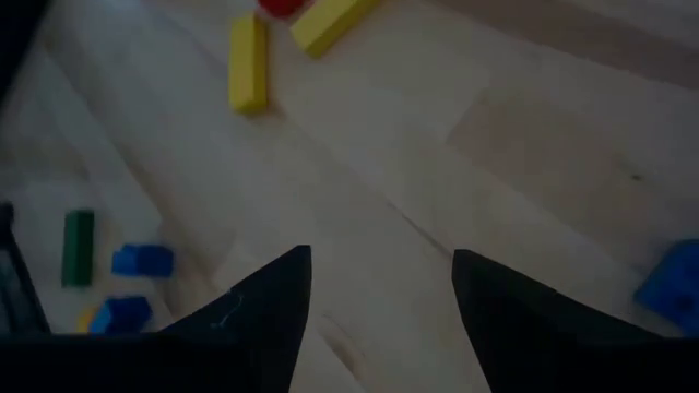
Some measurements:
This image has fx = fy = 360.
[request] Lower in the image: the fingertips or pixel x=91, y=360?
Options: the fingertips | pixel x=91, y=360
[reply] pixel x=91, y=360
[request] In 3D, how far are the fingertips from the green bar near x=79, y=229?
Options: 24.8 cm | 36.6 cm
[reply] 36.6 cm
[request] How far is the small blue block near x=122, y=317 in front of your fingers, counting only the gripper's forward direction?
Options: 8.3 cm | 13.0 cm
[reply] 13.0 cm
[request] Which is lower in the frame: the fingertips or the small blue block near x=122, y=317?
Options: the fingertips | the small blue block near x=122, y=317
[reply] the small blue block near x=122, y=317
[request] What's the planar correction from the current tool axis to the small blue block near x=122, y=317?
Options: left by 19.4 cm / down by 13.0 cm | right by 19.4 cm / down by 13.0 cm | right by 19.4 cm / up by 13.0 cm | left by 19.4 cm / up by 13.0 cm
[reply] left by 19.4 cm / down by 13.0 cm
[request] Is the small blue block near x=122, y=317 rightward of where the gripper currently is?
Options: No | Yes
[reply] No
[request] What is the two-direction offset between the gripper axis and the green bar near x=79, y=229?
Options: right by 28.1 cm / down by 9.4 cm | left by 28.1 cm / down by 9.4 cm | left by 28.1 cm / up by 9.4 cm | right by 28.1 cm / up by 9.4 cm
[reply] left by 28.1 cm / down by 9.4 cm
